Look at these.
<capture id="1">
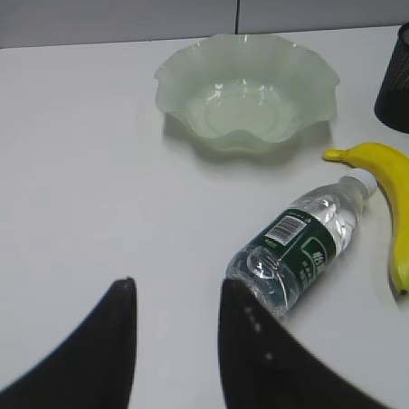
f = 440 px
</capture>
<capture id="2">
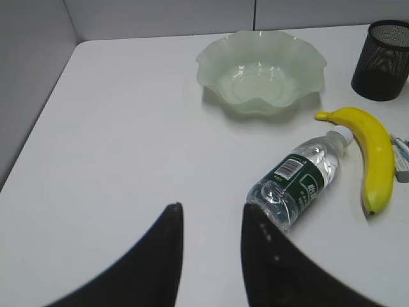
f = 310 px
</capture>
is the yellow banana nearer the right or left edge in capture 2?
right
